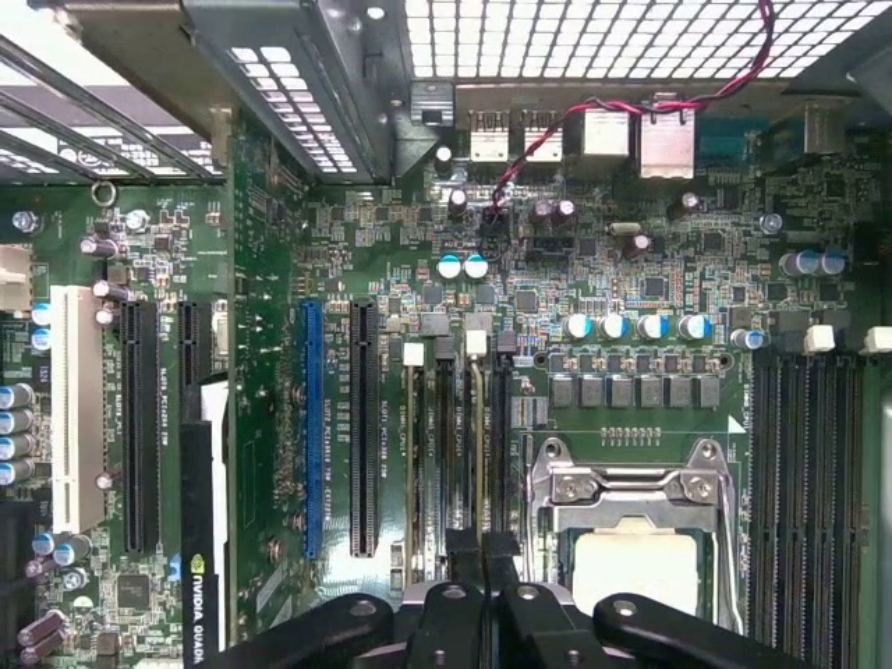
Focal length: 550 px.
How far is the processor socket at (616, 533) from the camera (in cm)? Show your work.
Real size ~ 7.3 cm
Endpoints: (528, 532), (735, 536)
Size in the image = sqrt((735 - 528)**2 + (536 - 532)**2) = 207 px
Depth = focal length * real size / size in the image = 550 * 7.3 / 207 = 19.4 cm
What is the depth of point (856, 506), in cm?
19.6
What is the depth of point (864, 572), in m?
0.196
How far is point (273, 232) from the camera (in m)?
0.154
